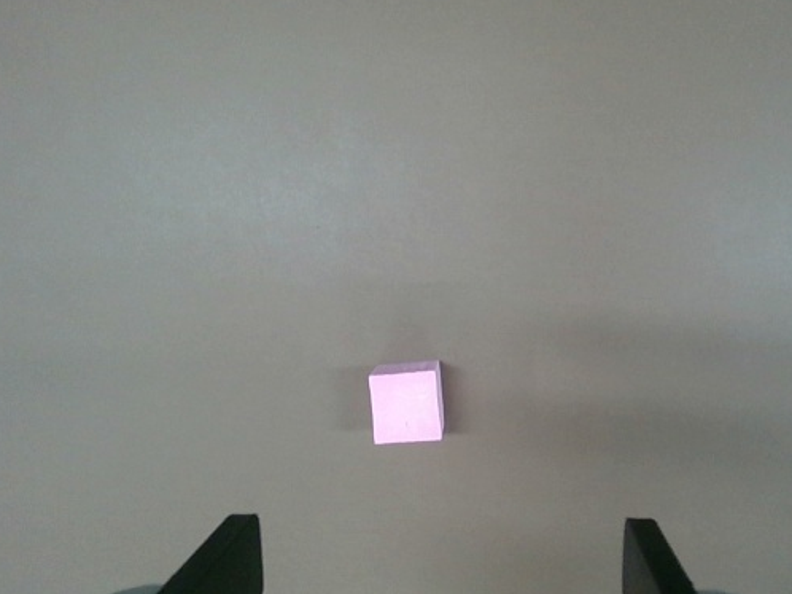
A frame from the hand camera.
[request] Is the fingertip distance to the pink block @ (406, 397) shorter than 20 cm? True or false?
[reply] false
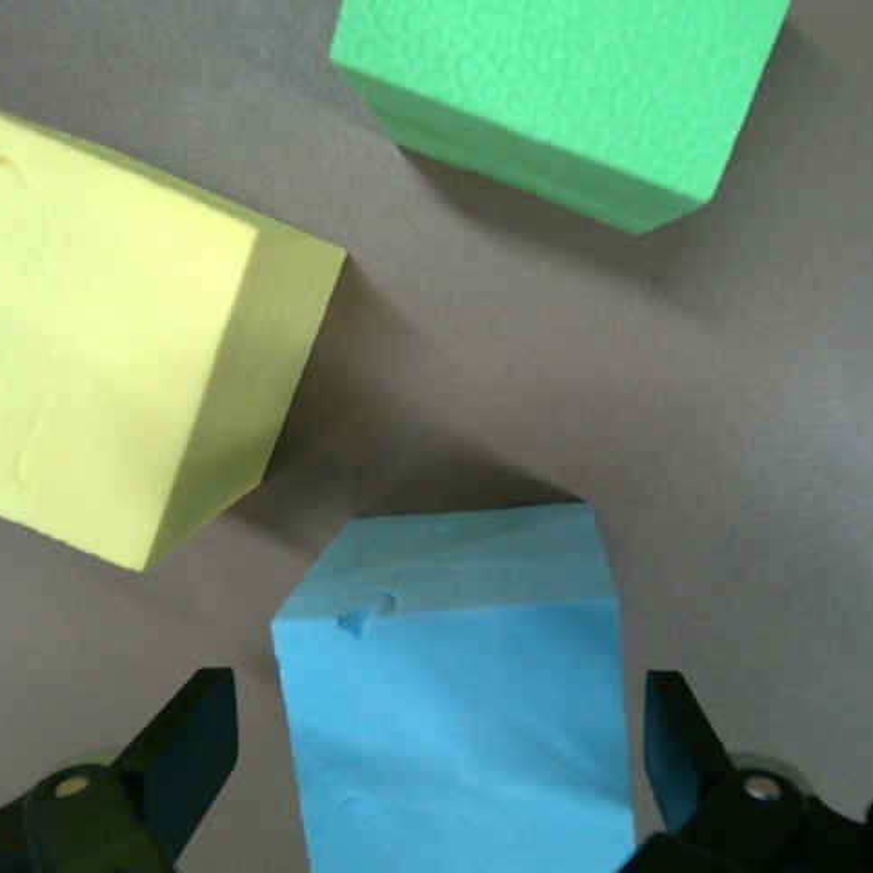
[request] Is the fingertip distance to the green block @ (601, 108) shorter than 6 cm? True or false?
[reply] false
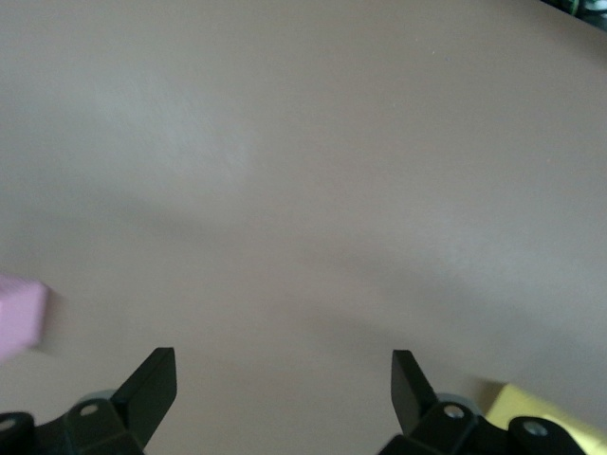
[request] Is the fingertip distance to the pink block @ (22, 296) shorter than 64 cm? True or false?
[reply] true
